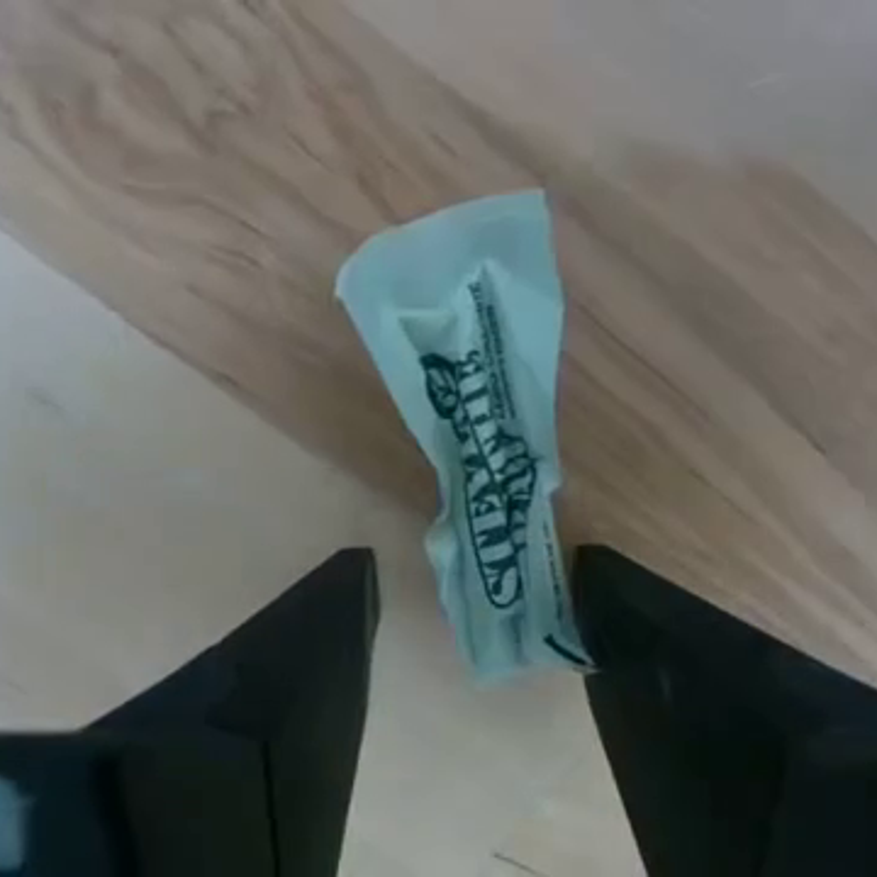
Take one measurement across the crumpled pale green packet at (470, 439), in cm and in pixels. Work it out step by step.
True span ≈ 5.9 cm
Endpoints: (437, 213), (505, 676)
Span in the image = √((505 - 437)² + (676 - 213)²) = 468 px
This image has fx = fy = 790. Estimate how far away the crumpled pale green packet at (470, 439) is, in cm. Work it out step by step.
Distance from the camera = focal length × true span / span in the image = 790 × 5.9 / 468 = 10.0 cm
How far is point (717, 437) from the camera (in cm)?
10.2
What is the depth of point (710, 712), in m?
0.068
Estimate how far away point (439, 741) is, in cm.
11.1
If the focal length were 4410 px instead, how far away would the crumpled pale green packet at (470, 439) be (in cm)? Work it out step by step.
Distance from the camera = focal length × true span / span in the image = 4410 × 5.9 / 468 = 55.6 cm
